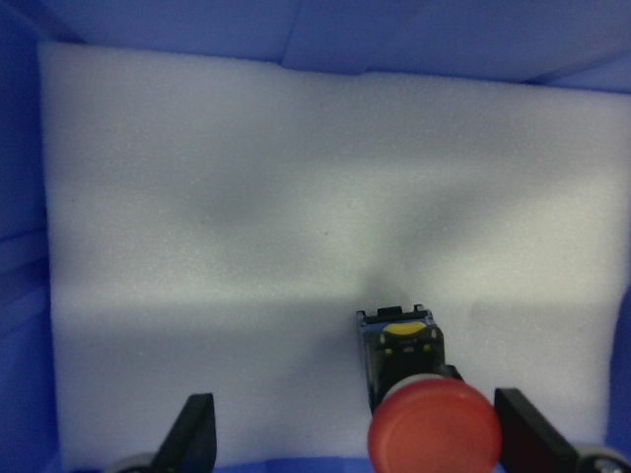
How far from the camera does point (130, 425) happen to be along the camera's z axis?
19.8 cm

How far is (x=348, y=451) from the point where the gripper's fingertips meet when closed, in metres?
0.068

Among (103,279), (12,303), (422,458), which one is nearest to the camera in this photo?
(422,458)

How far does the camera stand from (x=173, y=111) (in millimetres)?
184

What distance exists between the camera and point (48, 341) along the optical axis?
0.616 ft

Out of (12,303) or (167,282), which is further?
(167,282)

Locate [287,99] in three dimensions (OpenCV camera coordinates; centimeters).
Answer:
(-1.2, -5.7, 19.0)

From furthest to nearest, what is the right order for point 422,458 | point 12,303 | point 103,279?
point 103,279 → point 12,303 → point 422,458

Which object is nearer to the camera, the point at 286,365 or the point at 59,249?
the point at 59,249

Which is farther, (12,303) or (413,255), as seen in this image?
(413,255)

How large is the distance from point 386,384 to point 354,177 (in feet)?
0.283

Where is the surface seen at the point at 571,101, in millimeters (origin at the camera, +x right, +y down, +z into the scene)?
(115, -61, 207)

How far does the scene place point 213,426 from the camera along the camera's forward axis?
0.144 metres

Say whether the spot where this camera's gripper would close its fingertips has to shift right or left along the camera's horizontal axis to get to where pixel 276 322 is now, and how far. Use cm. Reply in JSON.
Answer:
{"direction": "left", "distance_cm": 3.0}

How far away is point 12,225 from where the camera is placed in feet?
0.534

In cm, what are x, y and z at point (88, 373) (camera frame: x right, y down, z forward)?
(-9.6, 5.8, 19.2)

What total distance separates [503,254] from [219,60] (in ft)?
0.495

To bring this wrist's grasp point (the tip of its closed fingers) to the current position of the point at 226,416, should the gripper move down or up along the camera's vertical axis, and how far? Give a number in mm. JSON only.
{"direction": "down", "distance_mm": 22}

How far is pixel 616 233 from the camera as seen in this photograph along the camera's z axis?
0.219m

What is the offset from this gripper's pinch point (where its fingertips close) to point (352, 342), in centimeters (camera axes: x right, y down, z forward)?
(0.4, -1.0, 4.7)

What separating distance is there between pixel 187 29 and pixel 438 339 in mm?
145

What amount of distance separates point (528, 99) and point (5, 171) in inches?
8.31

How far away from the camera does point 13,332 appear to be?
16.5 centimetres

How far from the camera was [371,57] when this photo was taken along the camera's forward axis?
6.69 inches

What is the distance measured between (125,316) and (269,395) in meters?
0.071

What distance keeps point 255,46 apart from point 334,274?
98 millimetres

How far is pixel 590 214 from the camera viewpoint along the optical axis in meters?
0.216
